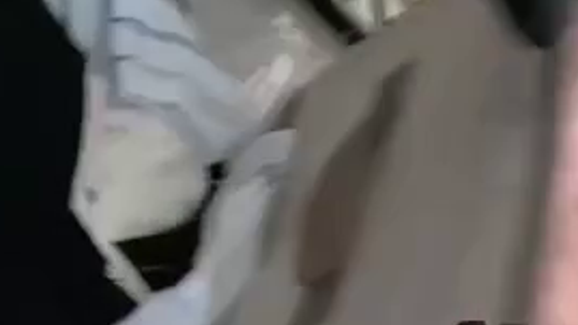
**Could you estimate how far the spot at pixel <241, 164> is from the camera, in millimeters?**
371 mm.

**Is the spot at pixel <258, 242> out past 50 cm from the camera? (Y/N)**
N.

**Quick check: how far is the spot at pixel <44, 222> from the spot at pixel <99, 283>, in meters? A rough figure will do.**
0.03 m.

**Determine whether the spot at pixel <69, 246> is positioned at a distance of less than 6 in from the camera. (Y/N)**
N.

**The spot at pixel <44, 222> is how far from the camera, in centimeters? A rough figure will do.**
30 cm.

